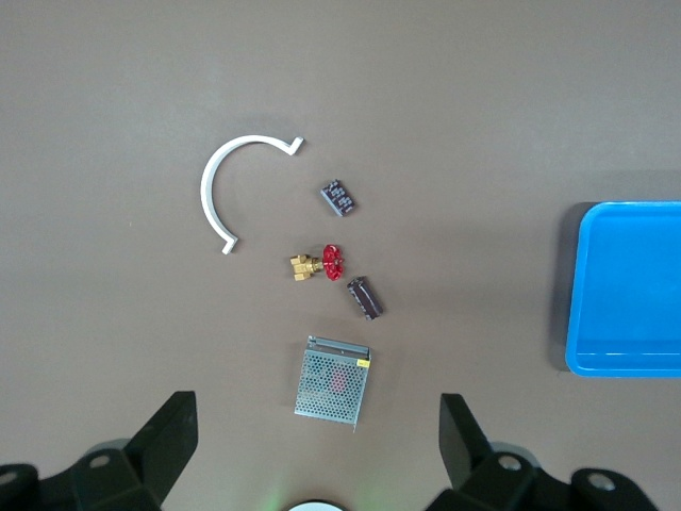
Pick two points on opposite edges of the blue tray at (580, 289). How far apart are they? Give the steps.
True span ~ 26.2 cm
Edge pixels: (623, 202), (623, 376)
Span in pixels = 376 - 202 = 174 px
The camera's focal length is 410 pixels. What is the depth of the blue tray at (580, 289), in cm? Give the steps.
Distance = focal length * true span / span in pixels = 410 * 26.2 / 174 = 61.7 cm
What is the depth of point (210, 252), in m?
0.628
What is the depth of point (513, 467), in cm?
10.2
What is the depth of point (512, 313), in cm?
63.5
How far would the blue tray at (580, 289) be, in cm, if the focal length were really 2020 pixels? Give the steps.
Distance = focal length * true span / span in pixels = 2020 * 26.2 / 174 = 304.2 cm
